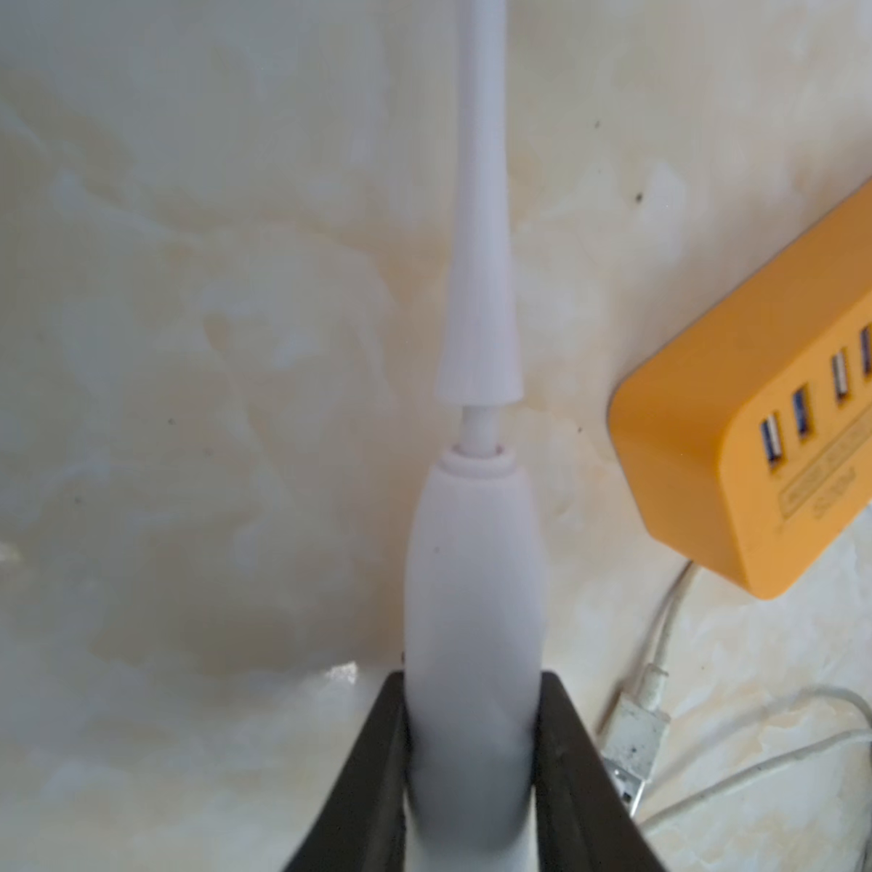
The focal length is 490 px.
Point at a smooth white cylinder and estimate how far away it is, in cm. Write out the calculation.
Pixel: (484, 713)
Opposite edges: (406, 656), (540, 660)
Size in the image = √((540 - 406)² + (660 - 656)²) = 134 px
True size ≈ 2.1 cm
Distance from the camera = focal length × true size / size in the image = 490 × 2.1 / 134 = 7.7 cm
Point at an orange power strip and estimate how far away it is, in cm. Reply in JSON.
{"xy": [774, 416], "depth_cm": 9.4}
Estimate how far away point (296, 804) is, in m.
0.104
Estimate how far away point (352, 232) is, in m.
0.084
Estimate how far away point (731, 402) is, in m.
0.092
